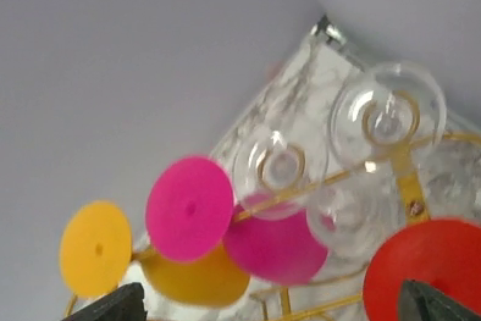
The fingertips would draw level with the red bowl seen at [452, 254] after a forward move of 2.4 inches.
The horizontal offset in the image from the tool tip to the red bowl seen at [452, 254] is 3.4 inches to the right.
